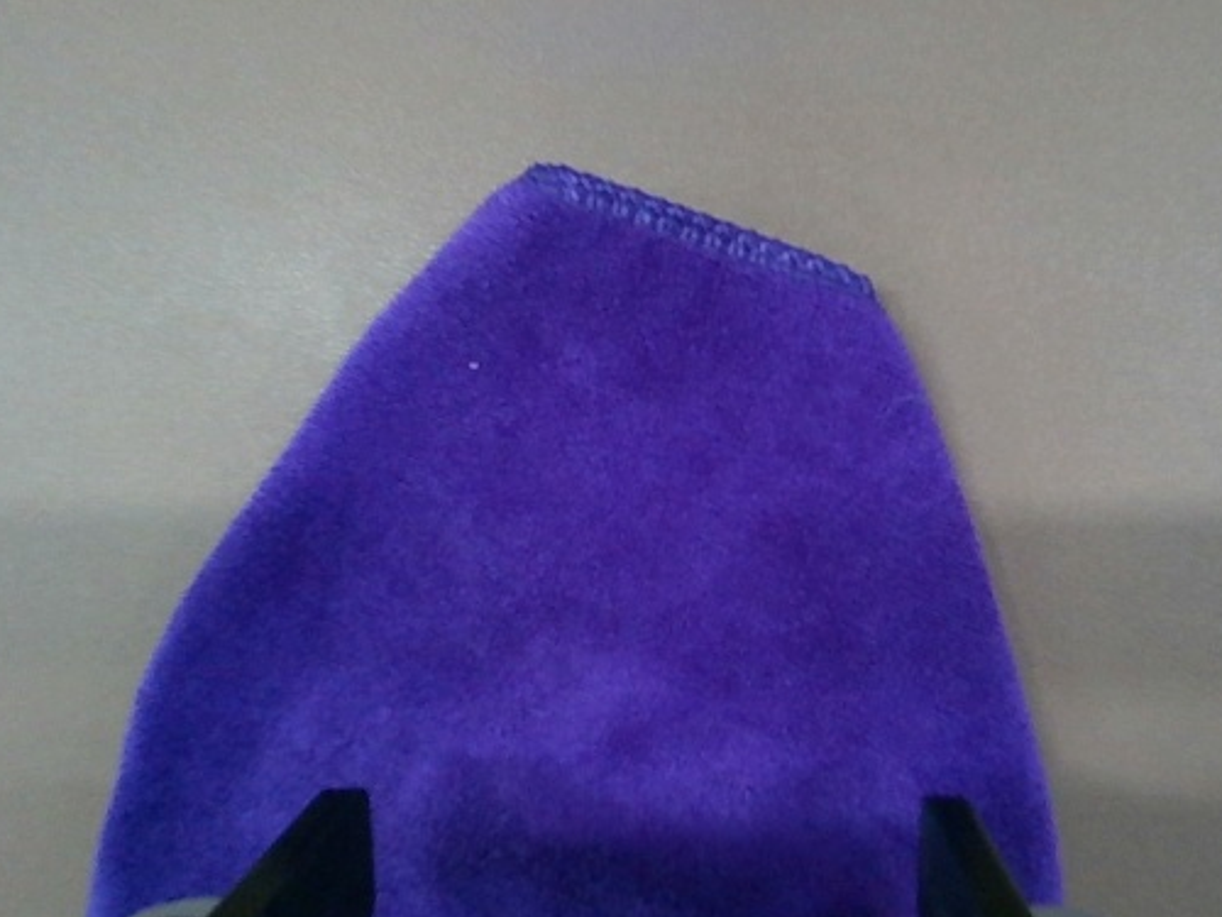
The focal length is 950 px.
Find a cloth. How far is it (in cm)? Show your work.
Position in the image: (590, 615)
Opposite edges: (177, 610), (998, 610)
Apparent size = 998 - 177 = 821 px
Actual size ≈ 15.5 cm
Distance = focal length * actual size / apparent size = 950 * 15.5 / 821 = 17.9 cm
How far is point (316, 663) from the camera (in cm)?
18.0
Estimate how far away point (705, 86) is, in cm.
17.5
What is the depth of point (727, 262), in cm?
16.8
